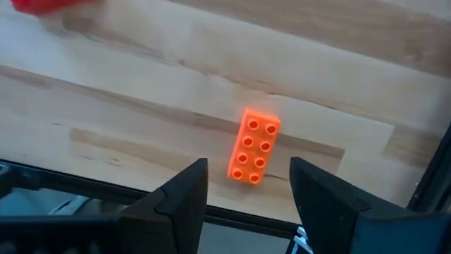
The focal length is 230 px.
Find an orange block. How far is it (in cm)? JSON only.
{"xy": [254, 147], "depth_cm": 20.7}
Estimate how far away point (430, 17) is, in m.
0.20
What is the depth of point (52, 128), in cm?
22.5
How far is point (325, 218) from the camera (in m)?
0.07
